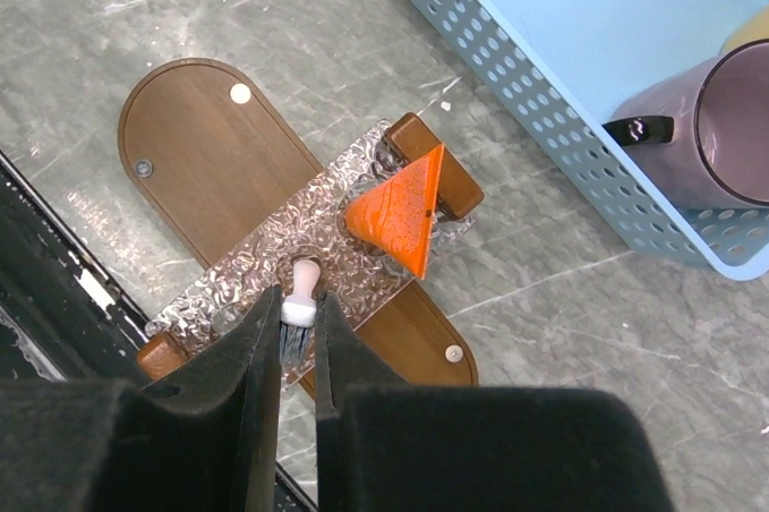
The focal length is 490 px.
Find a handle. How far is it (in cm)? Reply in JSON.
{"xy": [644, 129], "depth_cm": 26.7}
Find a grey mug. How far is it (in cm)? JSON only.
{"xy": [735, 131], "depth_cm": 31.5}
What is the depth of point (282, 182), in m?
0.317
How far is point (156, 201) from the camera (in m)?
0.315
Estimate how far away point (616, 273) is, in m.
0.348
